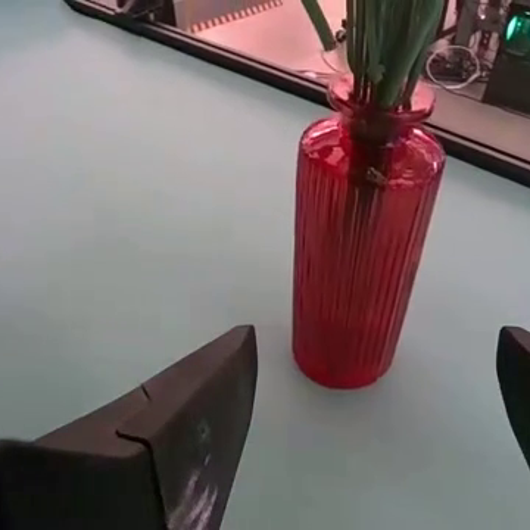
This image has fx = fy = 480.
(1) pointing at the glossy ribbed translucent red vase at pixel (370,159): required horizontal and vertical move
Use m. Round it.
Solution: The offset is 0.00 meters left and 0.04 meters up.
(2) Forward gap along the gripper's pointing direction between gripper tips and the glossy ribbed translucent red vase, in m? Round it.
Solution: About 0.05 meters, forward only.
